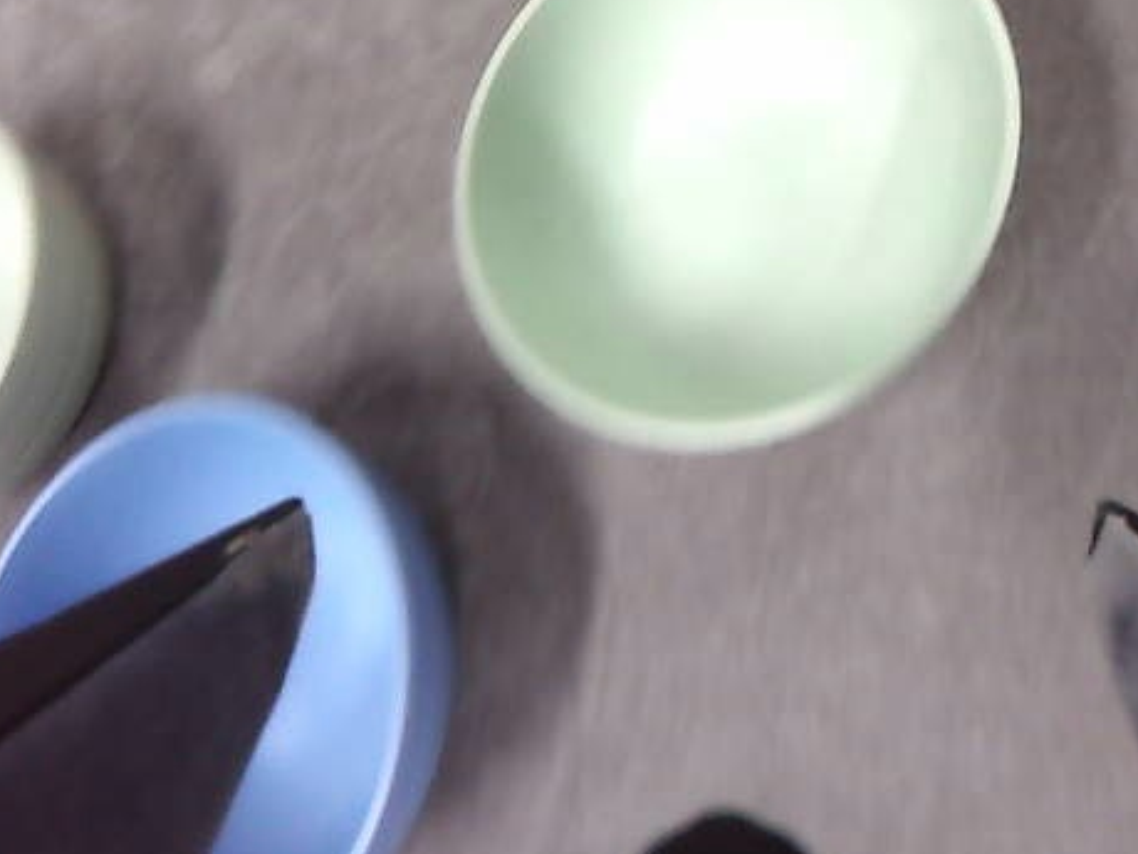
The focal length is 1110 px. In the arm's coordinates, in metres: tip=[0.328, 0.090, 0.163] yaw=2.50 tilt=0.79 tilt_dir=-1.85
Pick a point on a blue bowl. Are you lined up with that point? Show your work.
Blue bowl: pixel (347, 689)
Spot straight below the gripper: (907, 631)
Error right in the picture ≈ -0.156 m
Error up in the picture ≈ -0.013 m
Picture right, in the arm's axes = (cos(yaw), sin(yaw)) = (cos(2.50), sin(2.50)) = (-0.801, 0.598)
Picture up, in the arm's axes = (-sin(yaw), cos(yaw)) = (-0.598, -0.801)
Move = error right × picture right + error up × picture up = -0.156 × (-0.801, 0.598) + (-0.013) × (-0.598, -0.801) = (0.133, -0.083) m
New position = tip + move = (0.328, 0.090) + (0.133, -0.083) = (0.461, 0.007) m
Distance to move = √(0.133² + (-0.083)²) = 0.157 m
Lined up (within 0.02 m)? 0.157 ≥ 0.02, so no
